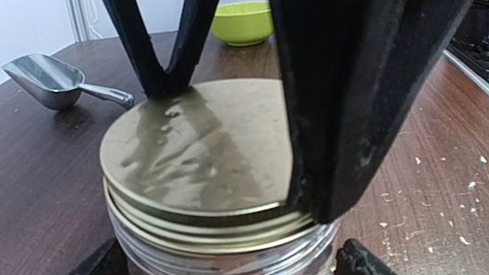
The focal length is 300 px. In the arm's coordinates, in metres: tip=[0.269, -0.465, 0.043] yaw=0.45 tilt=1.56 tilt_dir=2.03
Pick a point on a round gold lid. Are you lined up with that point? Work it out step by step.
Round gold lid: at (201, 155)
Where the gripper would land, going straight down: (231, 258)
Error right in the picture ~ -0.003 m
Error up in the picture ~ 0.001 m
Picture right, in the arm's axes = (cos(yaw), sin(yaw)) = (cos(0.45), sin(0.45)) = (0.900, 0.435)
Picture up, in the arm's axes = (-sin(yaw), cos(yaw)) = (-0.435, 0.900)
Move = error right * picture right + error up * picture up = -0.003 * (0.900, 0.435) + 0.001 * (-0.435, 0.900) = (-0.003, 0.000) m
Target = tip + move = (0.269, -0.465) + (-0.003, 0.000) = (0.266, -0.465) m
Length of the move = sqrt((-0.003)**2 + 0.000**2) = 0.003 m
Lined up (within 0.02 m)? 0.003 < 0.02, so yes
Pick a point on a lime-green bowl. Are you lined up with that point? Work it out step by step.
Lime-green bowl: at (242, 24)
Where the gripper would land, going straight down: (231, 258)
Error right in the picture ~ 0.013 m
Error up in the picture ~ 0.345 m
Picture right, in the arm's axes = (cos(yaw), sin(yaw)) = (cos(0.45), sin(0.45)) = (0.900, 0.435)
Picture up, in the arm's axes = (-sin(yaw), cos(yaw)) = (-0.435, 0.900)
Move = error right * picture right + error up * picture up = 0.013 * (0.900, 0.435) + 0.345 * (-0.435, 0.900) = (-0.138, 0.316) m
Target = tip + move = (0.269, -0.465) + (-0.138, 0.316) = (0.131, -0.149) m
Length of the move = sqrt((-0.138)**2 + 0.316**2) = 0.345 m
Lined up (within 0.02 m)? 0.345 >= 0.02, so no
